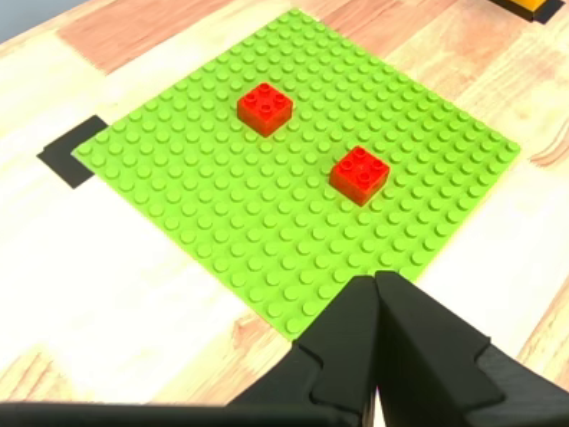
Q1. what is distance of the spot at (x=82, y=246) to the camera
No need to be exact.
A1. 0.39 meters

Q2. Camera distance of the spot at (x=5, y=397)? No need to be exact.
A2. 0.33 meters

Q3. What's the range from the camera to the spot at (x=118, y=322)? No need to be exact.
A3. 0.36 meters

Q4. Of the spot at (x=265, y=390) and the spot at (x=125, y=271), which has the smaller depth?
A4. the spot at (x=265, y=390)

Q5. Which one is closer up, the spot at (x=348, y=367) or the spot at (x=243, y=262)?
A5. the spot at (x=348, y=367)

